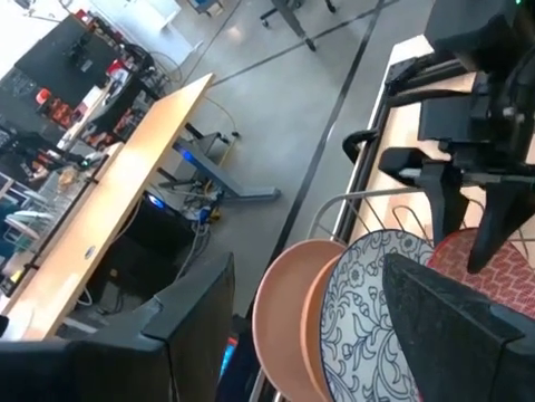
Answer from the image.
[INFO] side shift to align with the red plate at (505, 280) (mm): right: 206
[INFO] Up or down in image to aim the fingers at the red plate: down
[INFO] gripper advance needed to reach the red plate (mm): 200
